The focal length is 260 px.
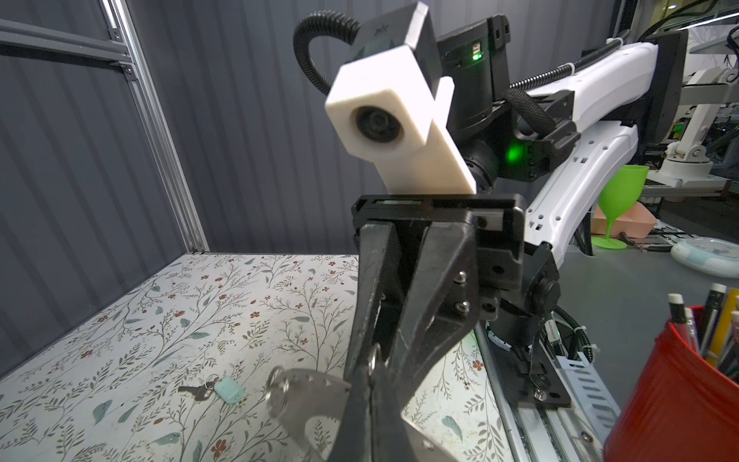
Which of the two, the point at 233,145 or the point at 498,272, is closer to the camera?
the point at 498,272

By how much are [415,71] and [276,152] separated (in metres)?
0.629

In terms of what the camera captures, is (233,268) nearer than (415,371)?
No

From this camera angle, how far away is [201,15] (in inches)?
21.87

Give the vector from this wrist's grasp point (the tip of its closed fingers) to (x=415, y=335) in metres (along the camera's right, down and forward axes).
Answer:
(0.020, -0.010, 0.015)

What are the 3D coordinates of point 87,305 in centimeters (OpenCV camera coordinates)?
(-57.0, 14.1, 52.3)

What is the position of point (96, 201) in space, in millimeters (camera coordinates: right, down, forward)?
(-567, -57, 537)

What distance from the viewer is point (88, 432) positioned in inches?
12.26

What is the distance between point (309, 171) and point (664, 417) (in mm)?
653

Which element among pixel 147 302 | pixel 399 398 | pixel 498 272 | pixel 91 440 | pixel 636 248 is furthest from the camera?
pixel 636 248

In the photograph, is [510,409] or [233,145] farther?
[233,145]

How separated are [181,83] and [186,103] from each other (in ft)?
0.135

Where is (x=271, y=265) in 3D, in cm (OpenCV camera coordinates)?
(-23.8, 7.7, 62.5)

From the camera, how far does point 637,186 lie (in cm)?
56.4

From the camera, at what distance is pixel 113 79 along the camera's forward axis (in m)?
0.567

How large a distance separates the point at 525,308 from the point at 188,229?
84.0cm

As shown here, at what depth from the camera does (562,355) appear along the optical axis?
1.220ft

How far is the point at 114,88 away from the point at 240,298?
1.698 ft

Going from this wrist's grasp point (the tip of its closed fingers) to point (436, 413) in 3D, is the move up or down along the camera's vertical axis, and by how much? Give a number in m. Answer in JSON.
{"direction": "down", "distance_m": 0.150}

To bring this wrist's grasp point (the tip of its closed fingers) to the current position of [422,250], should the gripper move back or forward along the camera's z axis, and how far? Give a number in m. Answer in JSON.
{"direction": "forward", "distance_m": 0.031}

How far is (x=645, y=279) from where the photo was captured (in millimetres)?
495

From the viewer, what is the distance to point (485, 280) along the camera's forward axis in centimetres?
15.2

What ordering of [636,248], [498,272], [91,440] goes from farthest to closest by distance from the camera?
[636,248], [91,440], [498,272]

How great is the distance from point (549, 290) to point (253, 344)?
0.423 m

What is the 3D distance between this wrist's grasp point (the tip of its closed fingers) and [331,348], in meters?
0.331

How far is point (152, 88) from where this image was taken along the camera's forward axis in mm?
623

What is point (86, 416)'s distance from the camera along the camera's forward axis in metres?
0.328
